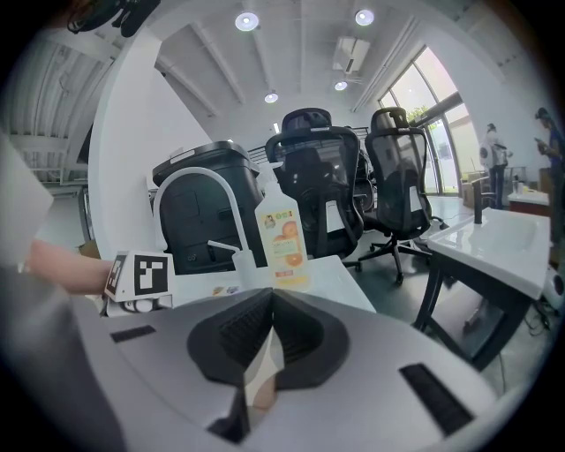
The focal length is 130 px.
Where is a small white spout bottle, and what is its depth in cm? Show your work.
Location: (277, 214)
Edge pixels: (259, 231), (300, 223)
Size in the image = √((300 − 259)² + (231 − 223)²) = 42 px
Real size ≈ 9.1 cm
Depth = focal length × real size / size in the image = 130 × 9.1 / 42 = 28.2 cm
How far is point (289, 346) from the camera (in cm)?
8.2
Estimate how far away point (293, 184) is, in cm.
66.9
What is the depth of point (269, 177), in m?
0.300
